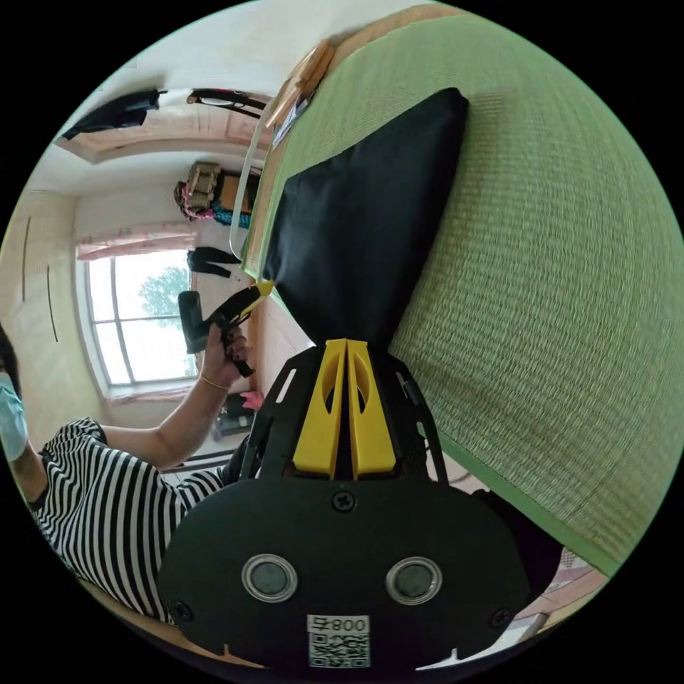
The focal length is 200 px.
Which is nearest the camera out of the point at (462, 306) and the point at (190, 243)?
the point at (462, 306)
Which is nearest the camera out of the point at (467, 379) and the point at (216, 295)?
the point at (467, 379)
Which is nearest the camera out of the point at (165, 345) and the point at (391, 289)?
the point at (391, 289)
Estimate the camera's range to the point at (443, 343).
7.3 in
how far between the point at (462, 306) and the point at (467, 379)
2.7 in
